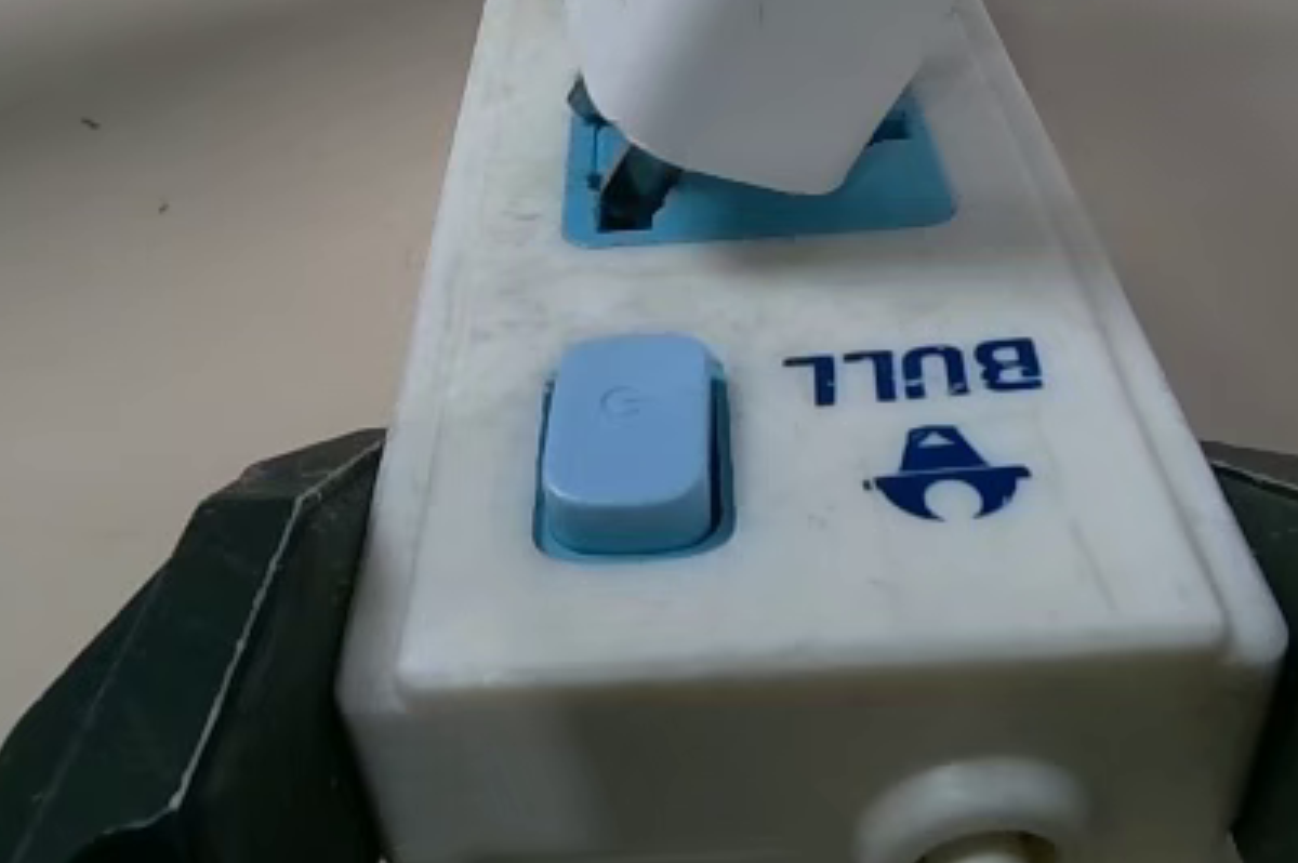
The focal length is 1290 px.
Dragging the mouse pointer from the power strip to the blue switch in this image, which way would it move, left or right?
left
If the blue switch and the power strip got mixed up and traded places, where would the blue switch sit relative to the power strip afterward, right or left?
right
